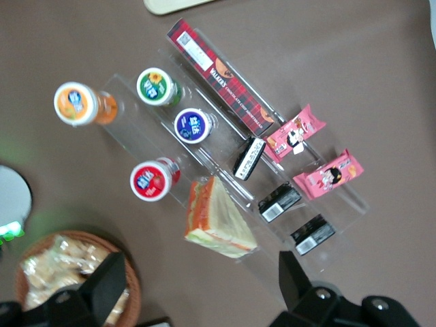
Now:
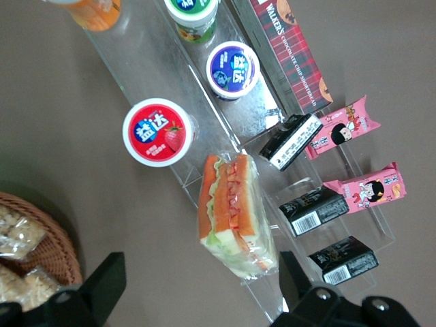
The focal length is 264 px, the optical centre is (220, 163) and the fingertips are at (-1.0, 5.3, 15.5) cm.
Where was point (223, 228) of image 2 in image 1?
[194, 228]
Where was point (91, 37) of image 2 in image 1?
[105, 127]
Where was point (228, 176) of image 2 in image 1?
[202, 194]
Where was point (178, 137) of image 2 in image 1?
[161, 181]
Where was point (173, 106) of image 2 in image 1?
[154, 164]
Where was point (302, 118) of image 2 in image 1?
[250, 141]
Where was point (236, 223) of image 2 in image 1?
[202, 224]
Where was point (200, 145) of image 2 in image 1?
[187, 175]
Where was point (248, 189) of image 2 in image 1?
[211, 202]
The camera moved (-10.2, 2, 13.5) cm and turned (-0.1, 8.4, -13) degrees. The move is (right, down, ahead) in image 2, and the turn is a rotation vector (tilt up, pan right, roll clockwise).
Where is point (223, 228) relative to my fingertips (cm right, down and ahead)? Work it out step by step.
Same point in image 1: (194, 228)
Lens distortion: small
With the camera's turn undone = (194, 228) rotated by (0.1, -8.4, 13) degrees = (140, 217)
Disparity in x = 140 - 223 = -83 px
Pixels from centre = 140 - 220 = -80 px
Depth = (focal length * move right - pixels from centre * move ahead) / disparity = (264 * (-10.2) - (-80) * 13.5) / (-83) = (-2692.8 - (-1080)) / (-83) = -1612.8 / (-83) = 19.4 cm
Right of the camera = (x - centre x) * depth / focal length = (223 - 220) * 19.4 / 264 = 0.2 cm
Down from the camera = (y - centre y) * depth / focal length = (228 - 163) * 19.4 / 264 = 4.8 cm
Offset = (right, down, depth) - fingertips = (0.2, 4.8, 19.4) - (-1.0, 5.3, 15.5) = (1.2, -0.5, 3.9) cm
Would the fingertips close on that exact spot? no
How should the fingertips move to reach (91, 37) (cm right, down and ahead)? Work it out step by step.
Same point in image 1: (105, 127)
Lens distortion: small
With the camera's turn undone = (105, 127) rotated by (0.1, -8.4, 13) degrees = (68, 92)
Disparity in y = 92 - 37 = 55 px
Pixels from centre = 92 - 163 = -71 px
Depth = (focal length * move down - pixels from centre * move ahead) / disparity = (264 * 2 - (-71) * 13.5) / 55 = (528 - (-958.5)) / 55 = 1486.5 / 55 = 27.0 cm
Right of the camera ≈ -13.5 cm
Down from the camera ≈ -13.2 cm
Offset = (right, down, depth) - fingertips = (-13.5, -13.2, 27.0) - (-1.0, 5.3, 15.5) = (-12.5, -18.5, 11.5) cm
Would the fingertips close on that exact spot? no
